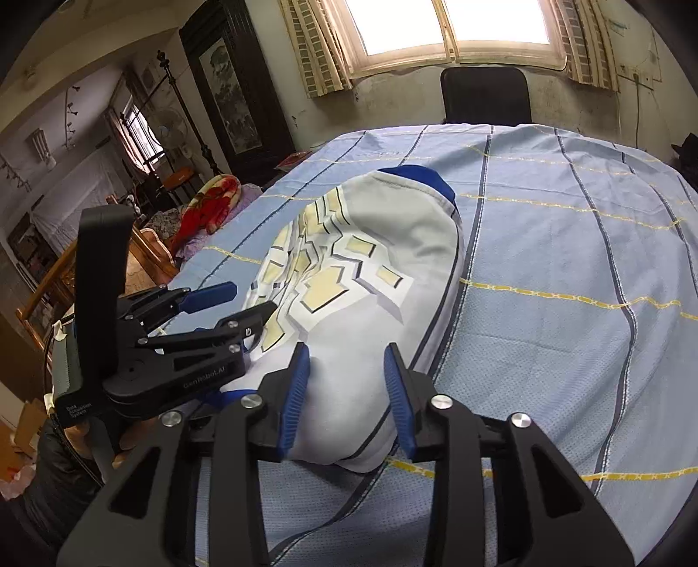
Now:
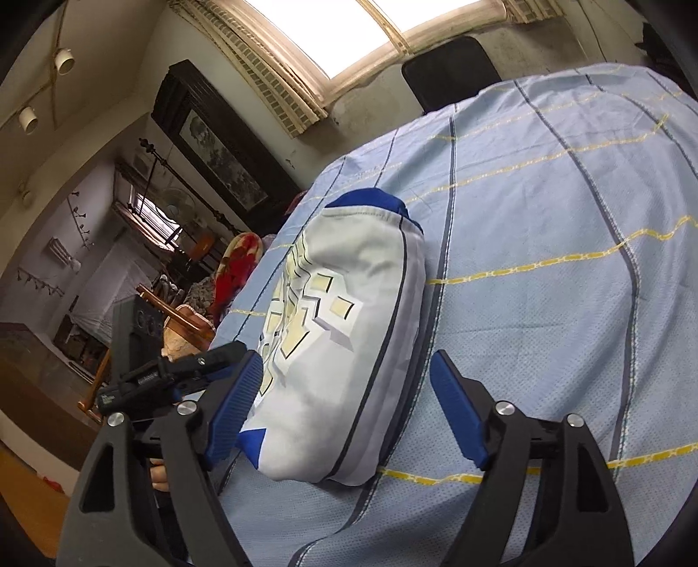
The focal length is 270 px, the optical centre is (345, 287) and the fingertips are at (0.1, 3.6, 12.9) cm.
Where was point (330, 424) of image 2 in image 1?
[369, 400]
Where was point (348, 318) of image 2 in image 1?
[399, 289]
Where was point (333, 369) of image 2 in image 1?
[380, 338]
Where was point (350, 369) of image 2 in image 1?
[397, 342]
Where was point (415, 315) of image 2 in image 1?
[452, 306]
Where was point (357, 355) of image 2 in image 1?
[406, 329]
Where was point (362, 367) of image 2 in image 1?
[409, 342]
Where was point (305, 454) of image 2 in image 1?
[332, 431]
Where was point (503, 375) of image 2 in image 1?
[517, 383]
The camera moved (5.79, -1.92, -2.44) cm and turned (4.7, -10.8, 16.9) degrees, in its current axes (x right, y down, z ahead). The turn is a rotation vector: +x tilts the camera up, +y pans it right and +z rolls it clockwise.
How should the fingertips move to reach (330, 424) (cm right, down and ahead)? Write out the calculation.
Match in image 1: (369, 400)
Lens distortion: small
Corrected for the turn = (369, 400) rotated by (-4.7, 10.8, -16.9) degrees = (462, 412)
Parallax in x = 462 - 330 = 132 px
Pixels from centre = 462 - 345 = 117 px
Depth = (focal length × move right - pixels from centre × move ahead) / parallax = (270 × 5.79 - 117 × (-2.44)) / 132 = (1563.3 - (-285.48)) / 132 = 1848.78 / 132 = 14.0 cm
Right of the camera ≈ -0.8 cm
Down from the camera ≈ 7.9 cm
From the fingertips = (right, down, depth) - fingertips = (-0.8, 7.9, 14.0) - (0.1, 3.6, 12.9) = (-0.9, 4.3, 1.1) cm
Between the fingers? no
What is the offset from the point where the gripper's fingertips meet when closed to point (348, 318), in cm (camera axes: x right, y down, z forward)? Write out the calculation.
Match in image 1: (399, 289)
Lens distortion: small
Corrected for the turn = (399, 289) rotated by (-4.7, 10.8, -16.9) degrees = (456, 287)
Parallax in x = 456 - 348 = 108 px
Pixels from centre = 456 - 345 = 111 px
Depth = (focal length × move right - pixels from centre × move ahead) / parallax = (270 × 5.79 - 111 × (-2.44)) / 108 = (1563.3 - (-270.84)) / 108 = 1834.14 / 108 = 17.0 cm
Right of the camera = (x - centre x) × depth / focal length = (348 - 345) × 17.0 / 270 = 0.2 cm
Down from the camera = (y - centre y) × depth / focal length = (318 - 287) × 17.0 / 270 = 2.0 cm
From the fingertips = (right, down, depth) - fingertips = (0.2, 2.0, 17.0) - (0.1, 3.6, 12.9) = (0.1, -1.6, 4.1) cm
Between the fingers? no
